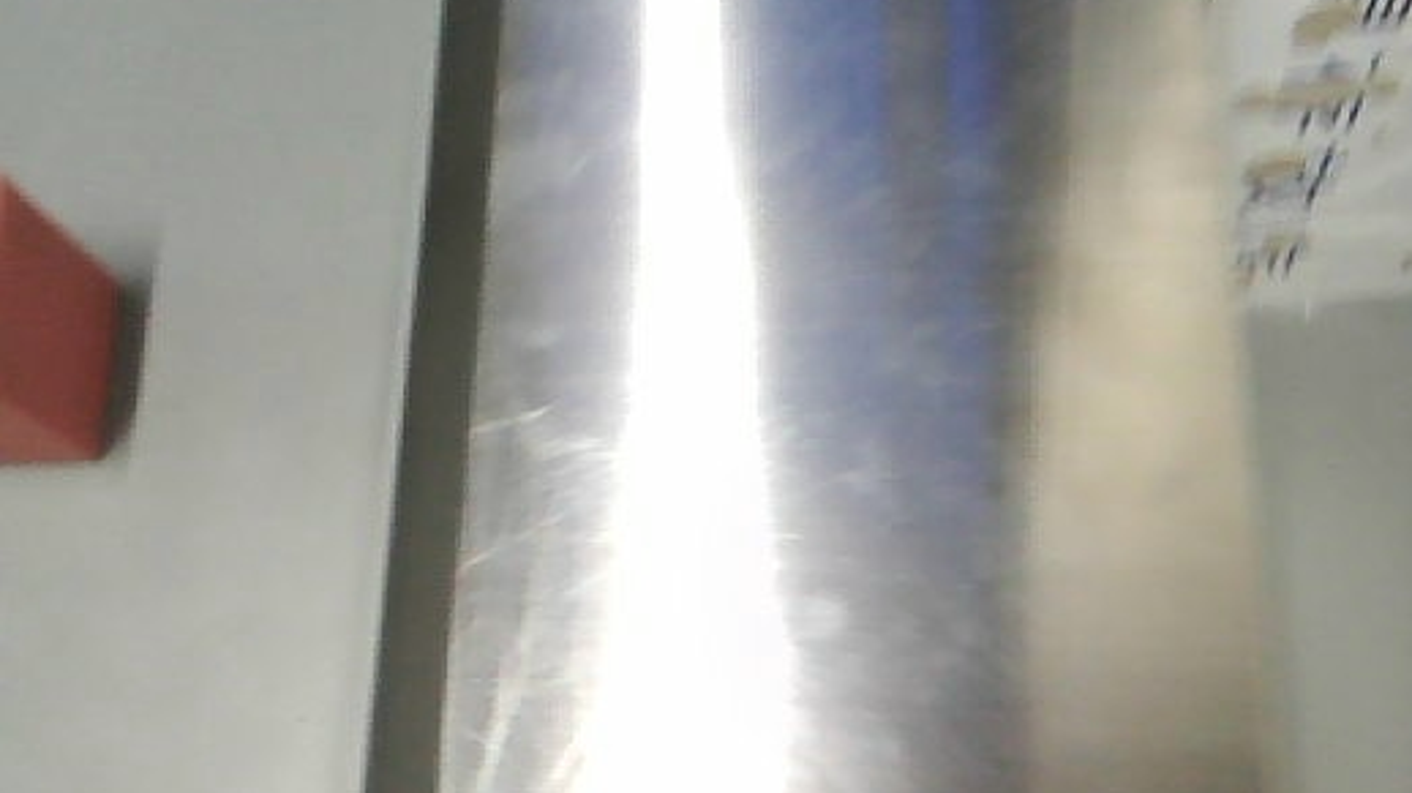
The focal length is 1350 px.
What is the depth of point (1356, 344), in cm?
107.2
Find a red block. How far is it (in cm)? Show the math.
Location: (55, 292)
Edges: (58, 227), (58, 461)
Size in pixels = 461 - 227 = 234 px
Physical size ≈ 3.7 cm
Distance from the camera = focal length × physical size / size in pixels = 1350 × 3.7 / 234 = 21.3 cm
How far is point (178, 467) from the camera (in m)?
0.23
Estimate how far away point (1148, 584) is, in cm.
21.9
